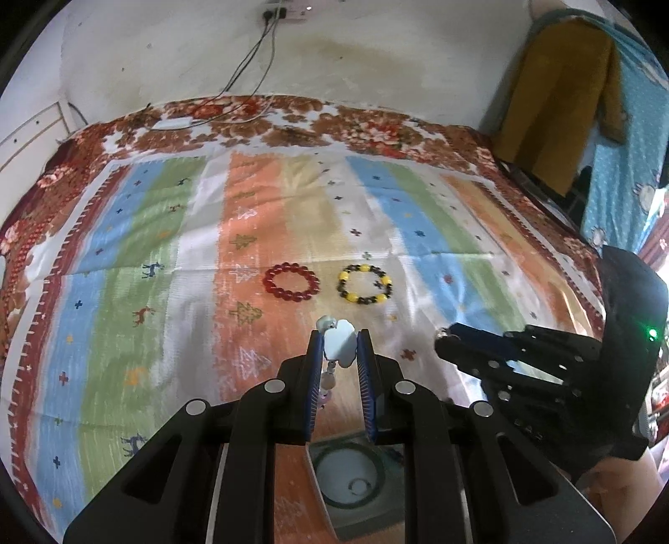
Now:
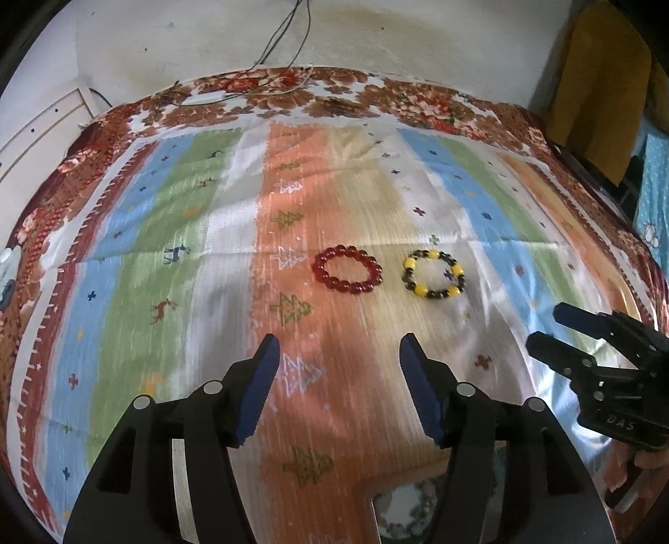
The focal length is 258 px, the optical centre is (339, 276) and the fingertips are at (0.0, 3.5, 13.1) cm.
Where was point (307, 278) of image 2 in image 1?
[259, 289]
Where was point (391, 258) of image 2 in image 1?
[328, 272]
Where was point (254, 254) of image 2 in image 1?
[217, 270]
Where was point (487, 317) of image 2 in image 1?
[413, 319]
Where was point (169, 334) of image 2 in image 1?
[149, 335]
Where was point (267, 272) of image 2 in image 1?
[227, 285]
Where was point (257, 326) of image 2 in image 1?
[220, 327]
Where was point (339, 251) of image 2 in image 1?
[285, 267]
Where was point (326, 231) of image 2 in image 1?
[275, 251]
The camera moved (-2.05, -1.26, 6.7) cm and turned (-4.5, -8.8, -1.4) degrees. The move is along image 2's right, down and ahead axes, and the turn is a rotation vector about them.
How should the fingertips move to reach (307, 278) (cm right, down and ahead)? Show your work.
In image 1: (259, 289)
Lens distortion: too large to triangulate
Depth ~ 27.7 cm
Right of the camera = (x - centre x) * depth / focal length = (307 - 339) * 27.7 / 258 = -3.4 cm
Down from the camera = (y - centre y) * depth / focal length = (278 - 276) * 27.7 / 258 = 0.2 cm
Offset = (right, down, depth) - fingertips = (-3.4, 0.2, 27.7) - (0.0, 3.5, 13.1) = (-3.4, -3.3, 14.6) cm
Would closing now pinch that exact spot? no
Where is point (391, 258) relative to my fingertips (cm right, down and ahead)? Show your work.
In image 1: (328, 272)
Lens distortion: small
Without the rotation = (328, 272) rotated by (4.5, 8.8, 1.4) degrees = (368, 252)
Shift in x = 368 - 391 = -23 px
Pixels from centre = 368 - 339 = 29 px
Depth = (focal length * move right - pixels from centre * move ahead) / shift = (258 * (-2.05) - 29 * 6.7) / (-23) = (-528.9 - 194.3) / (-23) = -723.2 / (-23) = 31.4 cm
Right of the camera ~ 6.5 cm
Down from the camera ~ -2.2 cm
Offset = (right, down, depth) - fingertips = (6.5, -2.2, 31.4) - (0.0, 3.5, 13.1) = (6.5, -5.7, 18.3) cm
Would closing now pinch that exact spot? no
